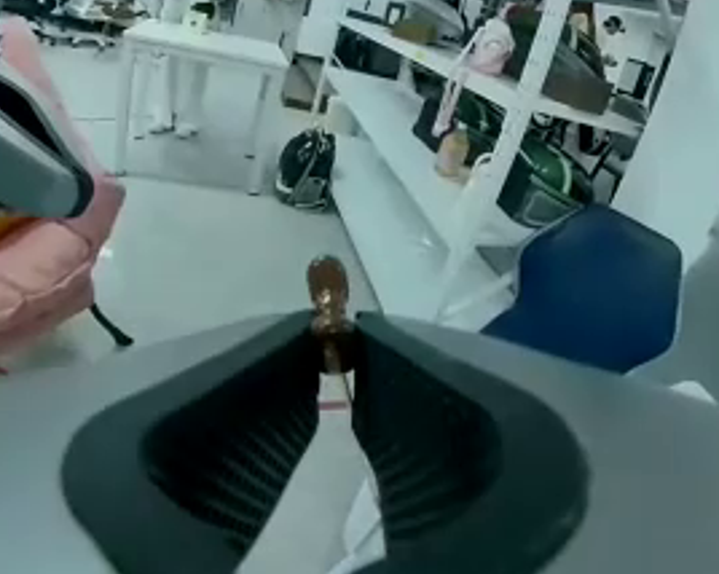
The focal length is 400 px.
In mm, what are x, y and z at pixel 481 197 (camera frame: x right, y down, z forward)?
(317, -218, 1015)

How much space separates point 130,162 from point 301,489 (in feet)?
6.247

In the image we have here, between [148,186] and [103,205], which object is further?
[148,186]

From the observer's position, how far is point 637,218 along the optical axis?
3.479 ft

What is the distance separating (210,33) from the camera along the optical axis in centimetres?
183.4

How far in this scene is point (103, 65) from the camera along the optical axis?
3.145 meters

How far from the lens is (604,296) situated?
1.009 m

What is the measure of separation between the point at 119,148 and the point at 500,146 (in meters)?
1.881

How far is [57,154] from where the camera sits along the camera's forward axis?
16.1cm

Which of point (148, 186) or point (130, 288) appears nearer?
point (130, 288)

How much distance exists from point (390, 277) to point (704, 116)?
1.215 metres

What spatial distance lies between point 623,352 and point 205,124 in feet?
9.380

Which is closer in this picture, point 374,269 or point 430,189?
point 430,189

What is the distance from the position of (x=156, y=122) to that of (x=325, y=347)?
9.548 ft

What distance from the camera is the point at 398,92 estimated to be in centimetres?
233.9

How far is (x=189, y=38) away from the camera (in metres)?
1.655

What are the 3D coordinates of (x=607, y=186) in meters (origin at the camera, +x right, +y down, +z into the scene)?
(1.536, -0.519, 2.253)

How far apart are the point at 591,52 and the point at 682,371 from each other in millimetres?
1600

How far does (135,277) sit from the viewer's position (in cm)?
148.8

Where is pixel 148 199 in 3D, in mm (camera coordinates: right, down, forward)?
(-1053, -378, 1872)

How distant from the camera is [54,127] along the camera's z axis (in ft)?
0.547

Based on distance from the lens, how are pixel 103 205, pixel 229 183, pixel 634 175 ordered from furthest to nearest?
pixel 229 183 > pixel 634 175 > pixel 103 205

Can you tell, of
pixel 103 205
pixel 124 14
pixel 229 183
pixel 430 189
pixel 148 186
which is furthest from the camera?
pixel 124 14
